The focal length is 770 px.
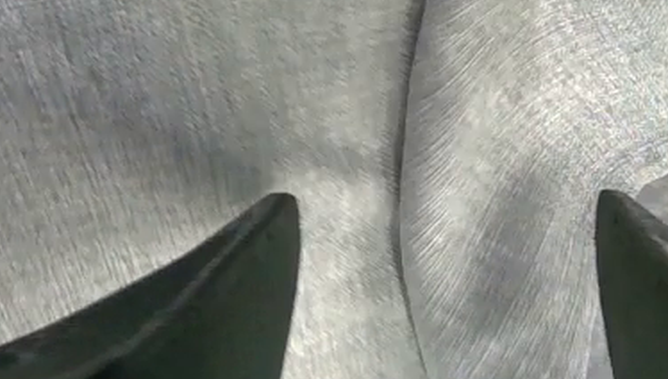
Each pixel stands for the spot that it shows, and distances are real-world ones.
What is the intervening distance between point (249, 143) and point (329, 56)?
24mm

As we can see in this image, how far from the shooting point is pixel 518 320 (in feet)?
0.666

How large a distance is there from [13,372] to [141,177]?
0.078m

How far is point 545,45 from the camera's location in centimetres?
16.8

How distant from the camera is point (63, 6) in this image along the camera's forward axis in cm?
12.9

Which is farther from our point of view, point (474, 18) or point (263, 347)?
point (474, 18)

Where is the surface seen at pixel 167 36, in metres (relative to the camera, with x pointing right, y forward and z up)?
(-0.029, 0.139, 0.027)

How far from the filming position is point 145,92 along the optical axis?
0.143 metres

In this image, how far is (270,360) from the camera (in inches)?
4.96

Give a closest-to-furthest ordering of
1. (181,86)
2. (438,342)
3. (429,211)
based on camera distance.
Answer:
(181,86), (429,211), (438,342)

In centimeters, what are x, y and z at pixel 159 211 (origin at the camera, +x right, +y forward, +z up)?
(-3.3, 15.8, -0.4)

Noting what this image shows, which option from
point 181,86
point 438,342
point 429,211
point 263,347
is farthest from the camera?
point 438,342

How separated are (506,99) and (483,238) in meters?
0.037

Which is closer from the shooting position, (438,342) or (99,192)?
(99,192)

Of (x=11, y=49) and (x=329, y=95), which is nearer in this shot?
(x=11, y=49)

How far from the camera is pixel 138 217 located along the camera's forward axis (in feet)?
0.512

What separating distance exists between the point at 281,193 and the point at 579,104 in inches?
3.05

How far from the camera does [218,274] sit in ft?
0.350

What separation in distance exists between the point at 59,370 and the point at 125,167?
3.03 inches

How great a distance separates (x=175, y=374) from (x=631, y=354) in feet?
0.214

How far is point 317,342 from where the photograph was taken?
0.649 ft

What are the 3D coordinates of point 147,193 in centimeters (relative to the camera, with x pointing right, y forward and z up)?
(-3.5, 15.4, 0.0)

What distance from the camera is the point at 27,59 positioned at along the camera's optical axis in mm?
131
